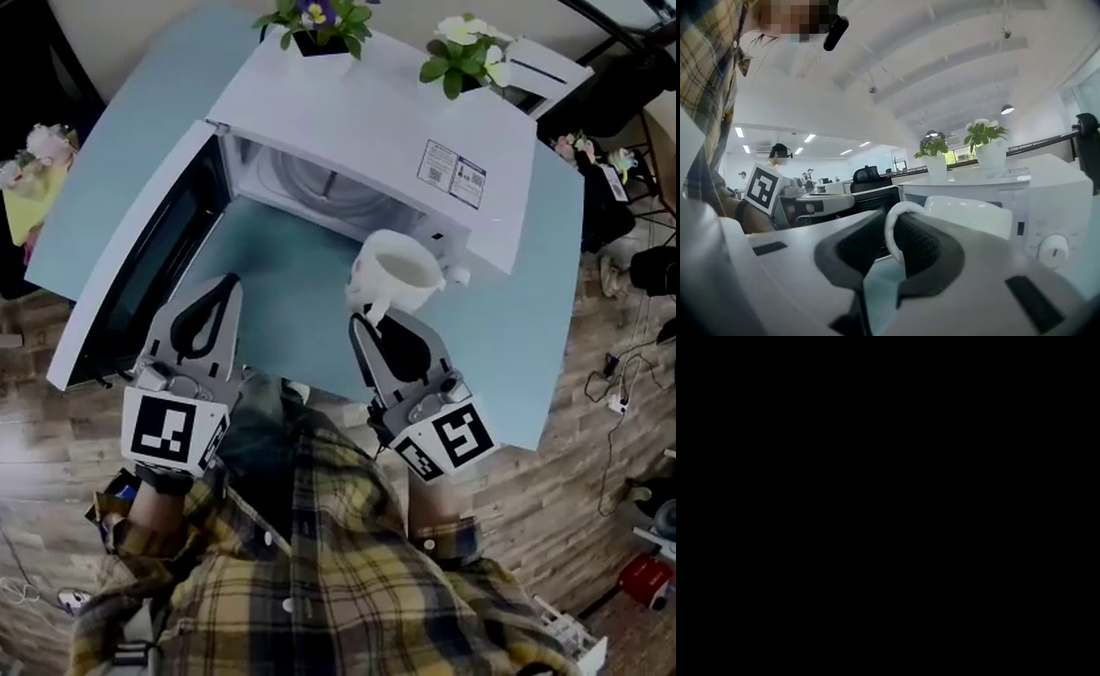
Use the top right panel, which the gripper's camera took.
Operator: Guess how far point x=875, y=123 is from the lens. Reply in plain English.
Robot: From where the picture was taken, point x=875, y=123 is about 3.93 m away.
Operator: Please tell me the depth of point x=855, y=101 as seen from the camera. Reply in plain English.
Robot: Along the camera's viewing axis, point x=855, y=101 is 3.17 m out.
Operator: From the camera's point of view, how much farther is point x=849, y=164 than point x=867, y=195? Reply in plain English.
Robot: Along the viewing axis, point x=849, y=164 lies beyond point x=867, y=195 by 5.18 m.
